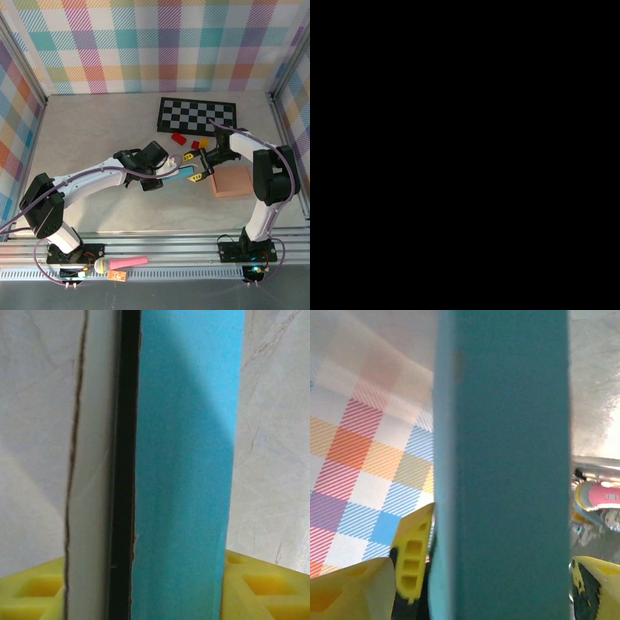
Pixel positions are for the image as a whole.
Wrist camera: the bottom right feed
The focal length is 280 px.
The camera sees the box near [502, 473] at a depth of 6 cm.
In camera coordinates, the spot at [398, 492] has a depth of 78 cm.
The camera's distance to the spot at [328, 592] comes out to 7 cm.
